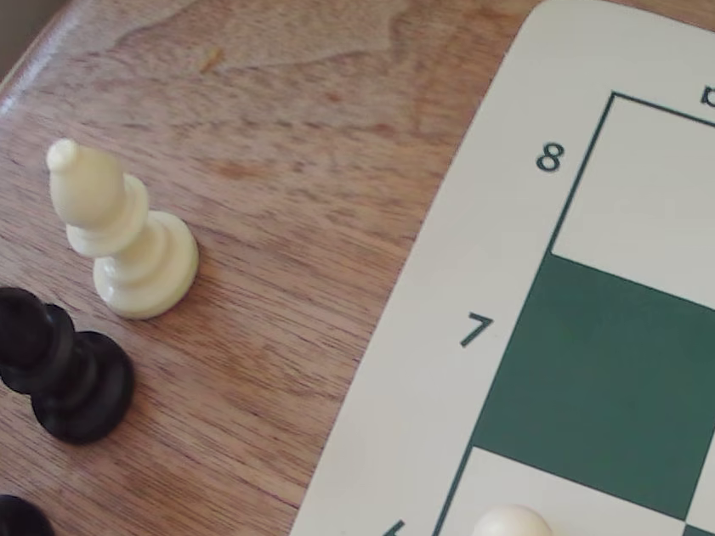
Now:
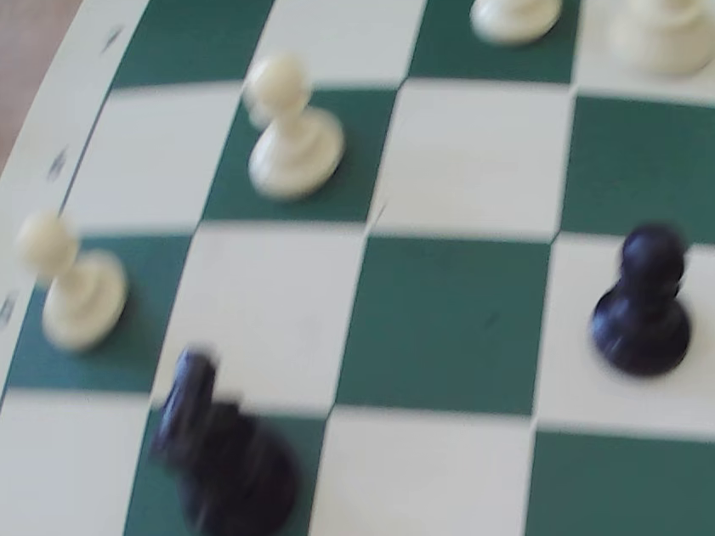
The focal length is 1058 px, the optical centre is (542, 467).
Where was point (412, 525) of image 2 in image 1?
out of view
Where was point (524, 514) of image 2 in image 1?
out of view
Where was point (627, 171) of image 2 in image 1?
out of view
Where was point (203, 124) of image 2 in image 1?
out of view
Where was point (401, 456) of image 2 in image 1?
out of view
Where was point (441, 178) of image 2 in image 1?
out of view
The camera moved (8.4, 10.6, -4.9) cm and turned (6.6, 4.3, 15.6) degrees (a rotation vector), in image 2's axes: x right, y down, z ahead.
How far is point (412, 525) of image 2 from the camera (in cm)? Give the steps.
Match in image 1: out of view, so can't triangulate
Estimated depth ~ 18.1 cm
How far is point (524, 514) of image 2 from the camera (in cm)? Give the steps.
Match in image 1: out of view, so can't triangulate
Estimated depth ~ 18.1 cm
